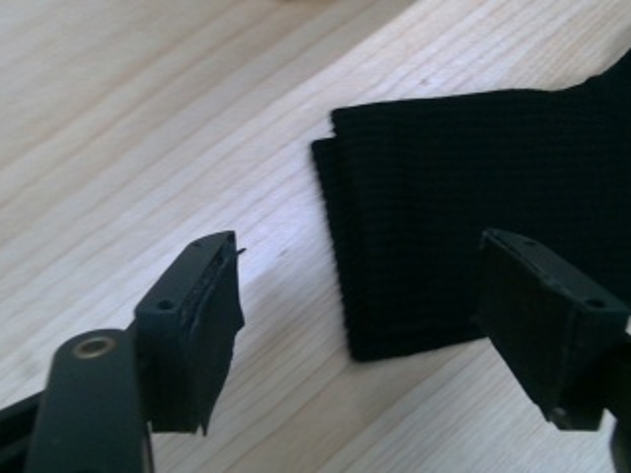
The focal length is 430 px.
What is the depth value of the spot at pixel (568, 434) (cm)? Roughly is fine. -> Approximately 13 cm.
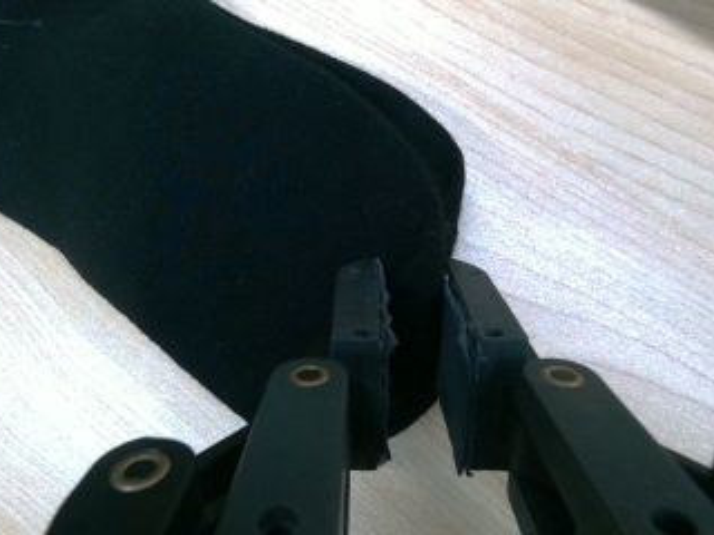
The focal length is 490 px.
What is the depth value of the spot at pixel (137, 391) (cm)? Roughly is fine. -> Approximately 13 cm.
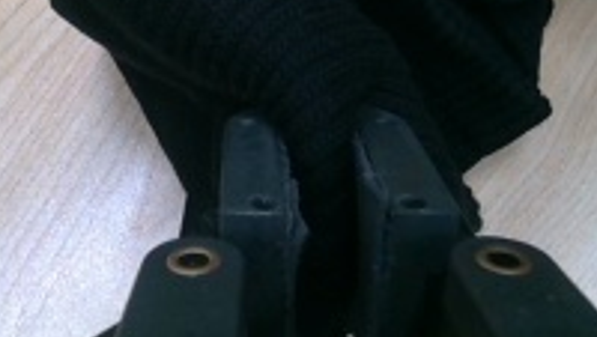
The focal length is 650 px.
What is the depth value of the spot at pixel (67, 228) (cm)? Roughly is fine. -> Approximately 16 cm.
